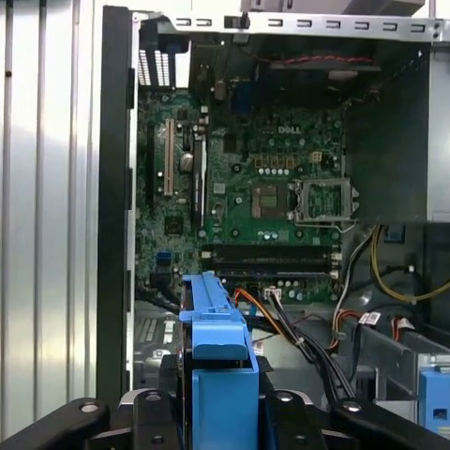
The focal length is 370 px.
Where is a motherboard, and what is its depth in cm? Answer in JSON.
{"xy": [243, 199], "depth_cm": 43.3}
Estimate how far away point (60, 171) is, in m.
0.448
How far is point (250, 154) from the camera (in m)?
0.433
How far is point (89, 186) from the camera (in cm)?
44.9
